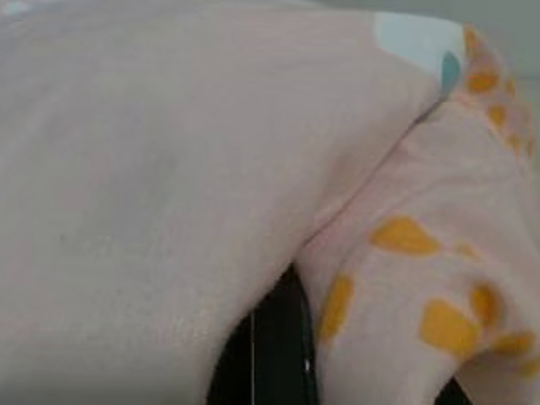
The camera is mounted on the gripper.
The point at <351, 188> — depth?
92 mm
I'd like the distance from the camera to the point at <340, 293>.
76 mm
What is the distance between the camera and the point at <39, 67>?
112 mm
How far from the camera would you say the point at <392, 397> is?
67 mm
